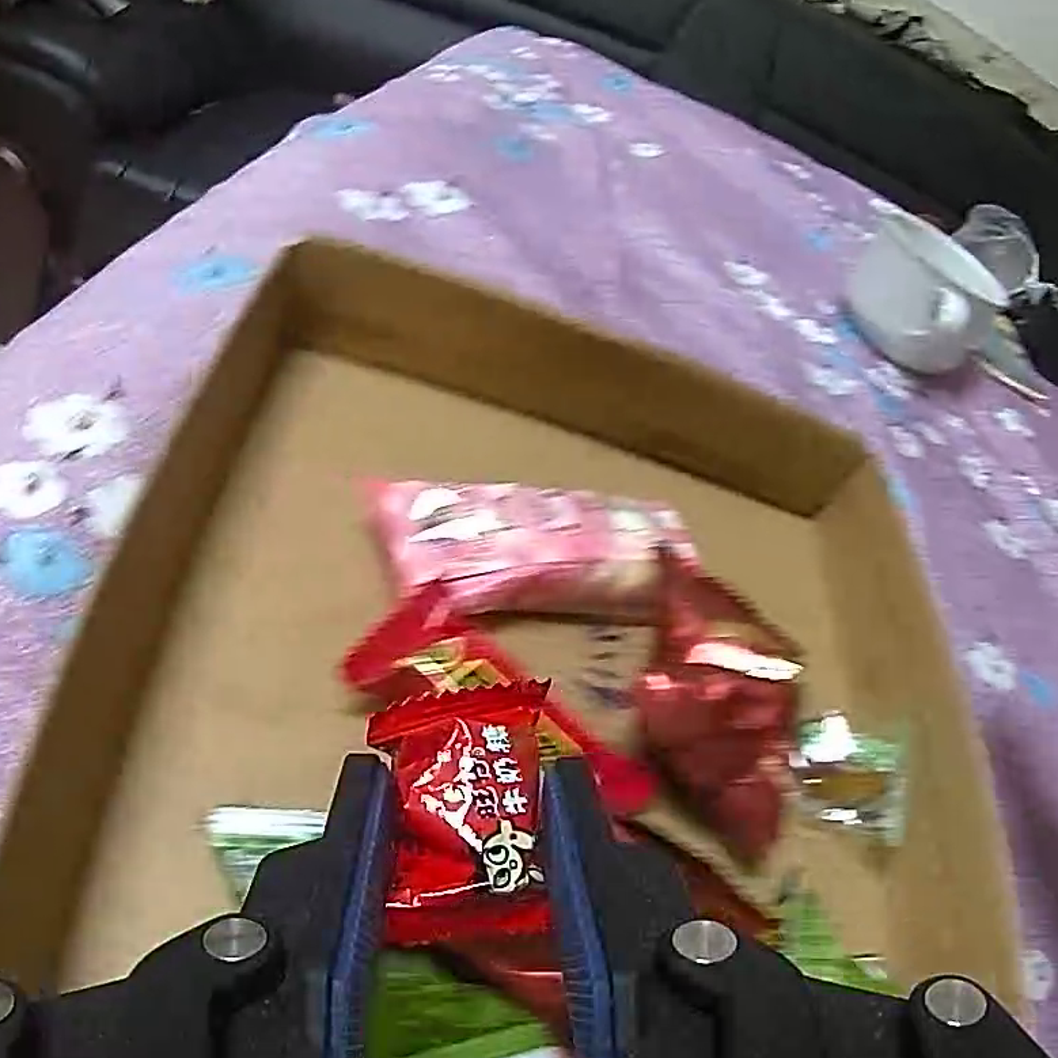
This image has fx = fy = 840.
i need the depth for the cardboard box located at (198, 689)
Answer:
171 mm
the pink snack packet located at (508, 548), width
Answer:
31 mm
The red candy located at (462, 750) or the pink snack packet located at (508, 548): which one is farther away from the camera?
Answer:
the pink snack packet
